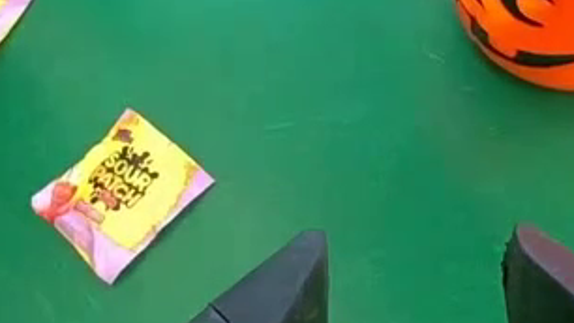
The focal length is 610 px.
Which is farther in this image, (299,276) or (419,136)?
(419,136)

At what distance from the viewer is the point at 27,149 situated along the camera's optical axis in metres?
0.409

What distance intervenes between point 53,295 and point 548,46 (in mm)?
302

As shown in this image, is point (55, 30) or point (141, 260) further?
point (55, 30)

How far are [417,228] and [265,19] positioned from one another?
180mm

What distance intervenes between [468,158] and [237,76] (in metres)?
0.158

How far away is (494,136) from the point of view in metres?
0.348

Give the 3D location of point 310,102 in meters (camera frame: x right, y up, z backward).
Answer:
(0.016, 0.037, -0.383)

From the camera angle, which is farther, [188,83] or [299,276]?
[188,83]

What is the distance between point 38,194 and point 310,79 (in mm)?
180

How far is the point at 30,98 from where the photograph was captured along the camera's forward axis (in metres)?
0.427

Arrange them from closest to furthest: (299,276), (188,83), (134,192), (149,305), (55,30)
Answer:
1. (299,276)
2. (149,305)
3. (134,192)
4. (188,83)
5. (55,30)

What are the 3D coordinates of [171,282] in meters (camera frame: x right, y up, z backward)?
(-0.063, -0.067, -0.351)

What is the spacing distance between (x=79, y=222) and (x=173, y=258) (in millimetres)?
63

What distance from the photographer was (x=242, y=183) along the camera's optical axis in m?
0.368

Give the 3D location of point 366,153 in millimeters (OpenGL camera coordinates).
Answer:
(48, 5, -360)

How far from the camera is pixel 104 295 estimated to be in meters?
0.355

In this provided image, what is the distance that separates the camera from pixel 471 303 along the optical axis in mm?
311

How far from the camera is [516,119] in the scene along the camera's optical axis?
0.349 m

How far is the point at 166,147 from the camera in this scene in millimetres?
385

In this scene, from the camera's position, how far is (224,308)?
0.073 m

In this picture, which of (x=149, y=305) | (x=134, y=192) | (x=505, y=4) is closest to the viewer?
(x=505, y=4)

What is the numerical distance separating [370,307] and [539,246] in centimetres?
24.1
